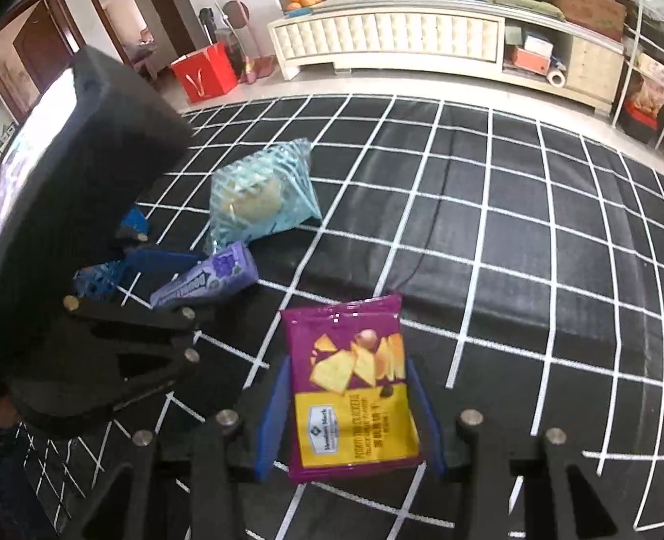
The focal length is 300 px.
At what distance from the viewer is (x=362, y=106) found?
0.281 meters

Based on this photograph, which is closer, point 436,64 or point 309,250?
point 309,250

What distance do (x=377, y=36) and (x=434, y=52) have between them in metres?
0.273

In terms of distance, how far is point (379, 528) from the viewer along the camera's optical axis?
99mm

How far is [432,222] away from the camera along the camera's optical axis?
7.17 inches

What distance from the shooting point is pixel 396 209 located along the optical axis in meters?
0.194

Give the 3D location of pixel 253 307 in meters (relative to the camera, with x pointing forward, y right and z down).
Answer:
(0.179, -0.049, 0.023)

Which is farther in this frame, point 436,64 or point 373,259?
point 436,64

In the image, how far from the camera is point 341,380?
4.42 inches

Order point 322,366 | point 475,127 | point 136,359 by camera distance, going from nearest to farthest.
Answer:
point 136,359 < point 322,366 < point 475,127

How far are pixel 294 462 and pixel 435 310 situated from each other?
0.104 metres

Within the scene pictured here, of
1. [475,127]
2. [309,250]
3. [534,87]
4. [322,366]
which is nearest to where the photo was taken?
[322,366]

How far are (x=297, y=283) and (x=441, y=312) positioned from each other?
0.087 metres

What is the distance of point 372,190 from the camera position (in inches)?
8.21

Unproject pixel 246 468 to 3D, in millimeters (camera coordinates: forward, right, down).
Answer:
(61, -23, 50)

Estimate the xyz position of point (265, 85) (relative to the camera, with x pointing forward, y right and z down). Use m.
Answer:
(1.485, -0.403, -1.094)

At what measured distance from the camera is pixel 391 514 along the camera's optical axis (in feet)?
0.334

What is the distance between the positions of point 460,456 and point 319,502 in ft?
0.301

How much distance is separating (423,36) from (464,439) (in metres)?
1.479

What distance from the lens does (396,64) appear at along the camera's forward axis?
1158mm

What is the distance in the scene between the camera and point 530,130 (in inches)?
8.45

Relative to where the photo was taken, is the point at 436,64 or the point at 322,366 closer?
the point at 322,366

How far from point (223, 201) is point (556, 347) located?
0.226 meters
